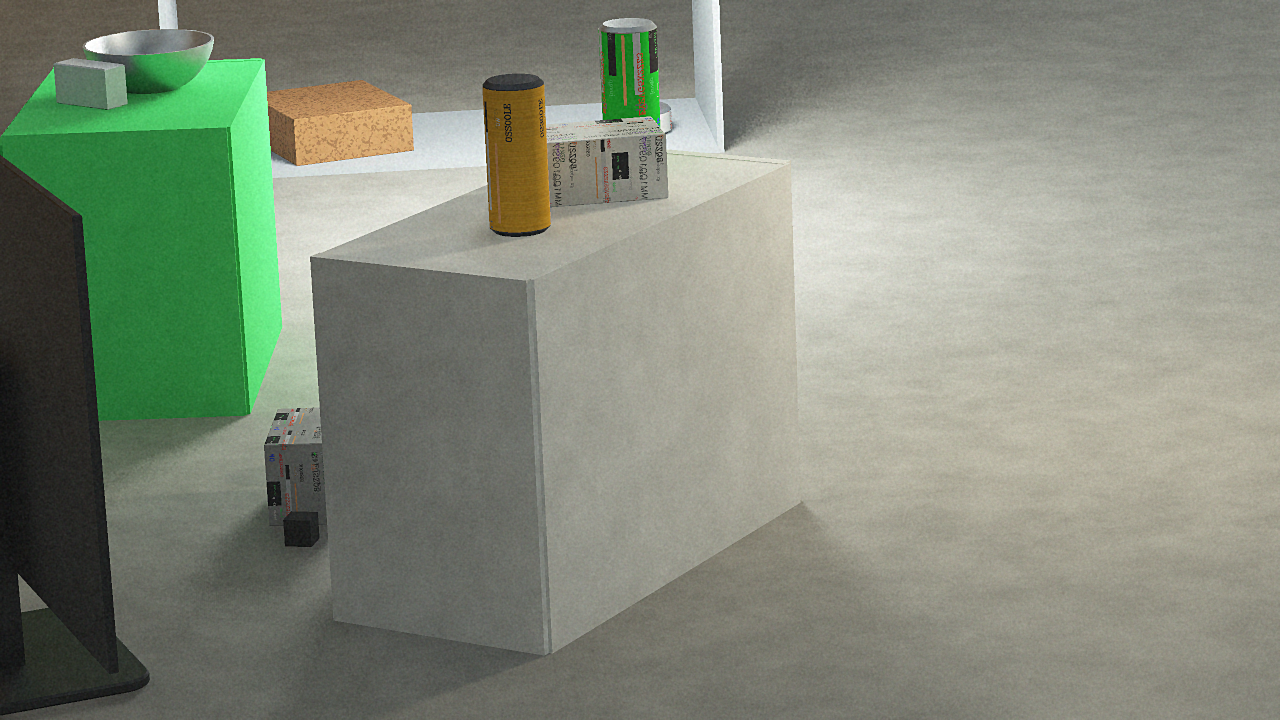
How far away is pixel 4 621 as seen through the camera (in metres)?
3.329

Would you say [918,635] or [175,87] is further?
[175,87]

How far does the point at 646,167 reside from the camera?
3507mm

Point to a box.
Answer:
(606, 161)

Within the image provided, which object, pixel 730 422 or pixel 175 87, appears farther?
pixel 175 87

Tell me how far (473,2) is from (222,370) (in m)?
2.259

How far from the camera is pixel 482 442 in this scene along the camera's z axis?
332.3 cm

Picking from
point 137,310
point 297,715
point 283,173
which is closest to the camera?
point 297,715

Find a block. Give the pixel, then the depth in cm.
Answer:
(90, 84), 410.1 cm

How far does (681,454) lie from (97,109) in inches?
35.82

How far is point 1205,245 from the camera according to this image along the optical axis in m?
4.588

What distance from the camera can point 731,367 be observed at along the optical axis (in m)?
3.575

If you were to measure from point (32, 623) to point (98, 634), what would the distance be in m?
0.366

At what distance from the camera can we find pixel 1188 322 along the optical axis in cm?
427.2

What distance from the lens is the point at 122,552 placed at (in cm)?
365.9

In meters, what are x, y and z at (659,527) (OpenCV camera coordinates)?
(0.017, 0.148, 3.490)

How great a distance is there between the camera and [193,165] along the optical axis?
4001 mm

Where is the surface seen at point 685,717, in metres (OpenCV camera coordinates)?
(0.037, 0.289, 3.195)

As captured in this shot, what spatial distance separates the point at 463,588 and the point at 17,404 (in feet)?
1.362
